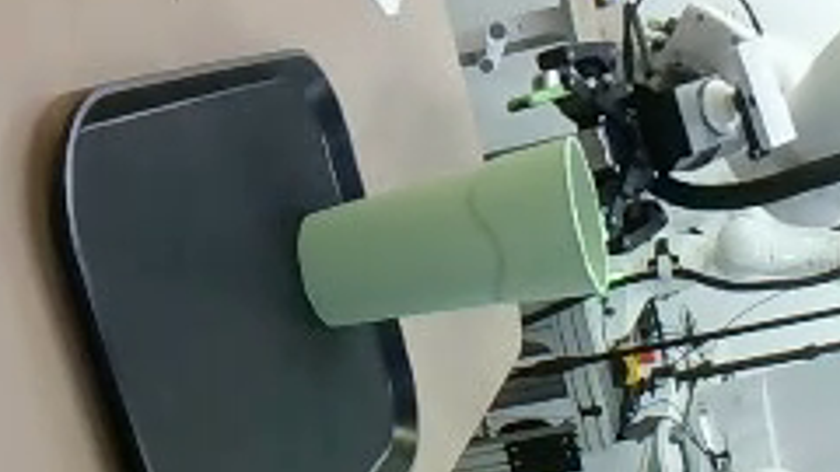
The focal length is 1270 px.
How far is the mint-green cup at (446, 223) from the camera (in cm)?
67.9
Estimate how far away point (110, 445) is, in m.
0.473
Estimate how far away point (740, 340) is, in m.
2.930
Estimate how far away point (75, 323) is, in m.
0.464
